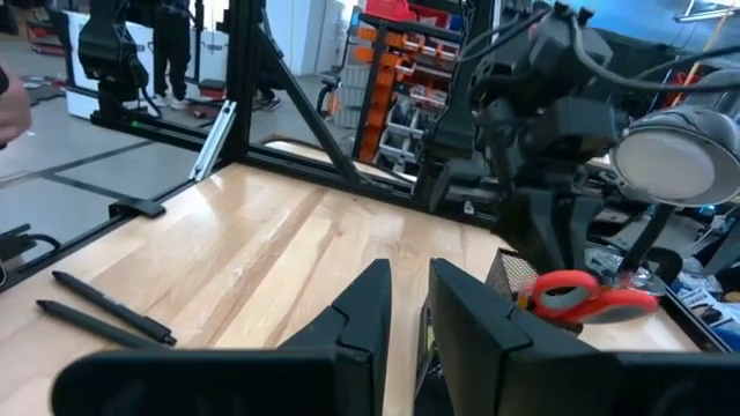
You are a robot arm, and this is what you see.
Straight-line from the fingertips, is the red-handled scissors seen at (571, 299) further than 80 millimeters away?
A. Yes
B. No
A. Yes
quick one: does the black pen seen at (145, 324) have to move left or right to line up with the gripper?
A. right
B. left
A. right
